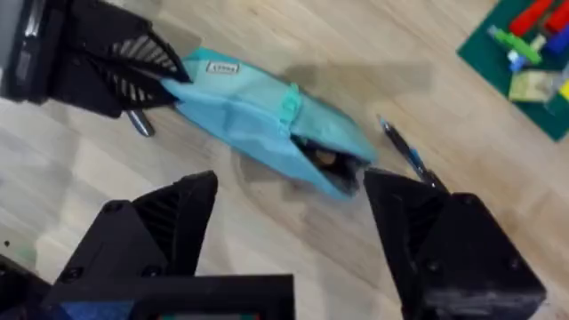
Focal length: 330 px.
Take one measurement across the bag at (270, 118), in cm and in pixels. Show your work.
Physical span ≈ 8.6 cm
Endpoints: (249, 156), (289, 84)
Span in pixels = √((289 − 249)² + (156 − 84)²) = 82 px
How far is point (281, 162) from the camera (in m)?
0.331
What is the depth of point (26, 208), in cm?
41.1
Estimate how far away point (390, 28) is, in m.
0.363
